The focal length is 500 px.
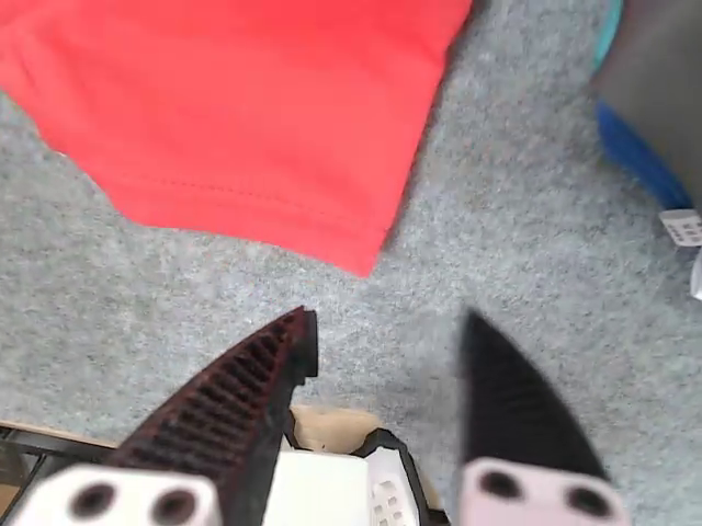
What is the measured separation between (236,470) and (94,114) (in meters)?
0.128

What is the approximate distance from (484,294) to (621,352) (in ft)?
0.203

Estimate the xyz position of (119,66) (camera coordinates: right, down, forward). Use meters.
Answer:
(-0.068, -0.058, 0.152)

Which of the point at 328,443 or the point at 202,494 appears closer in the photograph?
the point at 202,494

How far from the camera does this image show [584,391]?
20.7 cm

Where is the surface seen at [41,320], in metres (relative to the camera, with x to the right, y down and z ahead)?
(-0.122, 0.025, 0.202)

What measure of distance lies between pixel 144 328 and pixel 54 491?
13.5 centimetres

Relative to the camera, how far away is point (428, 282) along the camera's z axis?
18.4cm

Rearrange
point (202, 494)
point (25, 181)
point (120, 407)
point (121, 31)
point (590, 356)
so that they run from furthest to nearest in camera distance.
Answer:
1. point (120, 407)
2. point (590, 356)
3. point (25, 181)
4. point (121, 31)
5. point (202, 494)

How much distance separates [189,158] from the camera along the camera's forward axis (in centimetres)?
16.5

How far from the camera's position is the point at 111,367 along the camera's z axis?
21.3 cm

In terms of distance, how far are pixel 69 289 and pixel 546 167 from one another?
0.179 meters

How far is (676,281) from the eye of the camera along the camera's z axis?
0.179m

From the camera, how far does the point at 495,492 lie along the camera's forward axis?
7.4cm

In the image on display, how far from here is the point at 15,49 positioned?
0.151 meters

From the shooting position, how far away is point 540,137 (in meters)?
0.156

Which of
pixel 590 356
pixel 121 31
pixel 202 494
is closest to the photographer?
pixel 202 494

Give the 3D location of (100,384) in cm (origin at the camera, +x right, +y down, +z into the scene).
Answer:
(-10.6, 5.5, 21.8)

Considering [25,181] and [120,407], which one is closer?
[25,181]

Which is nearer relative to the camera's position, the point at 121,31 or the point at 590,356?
the point at 121,31

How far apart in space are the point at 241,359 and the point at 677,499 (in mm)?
241

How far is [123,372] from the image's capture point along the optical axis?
21.4 cm
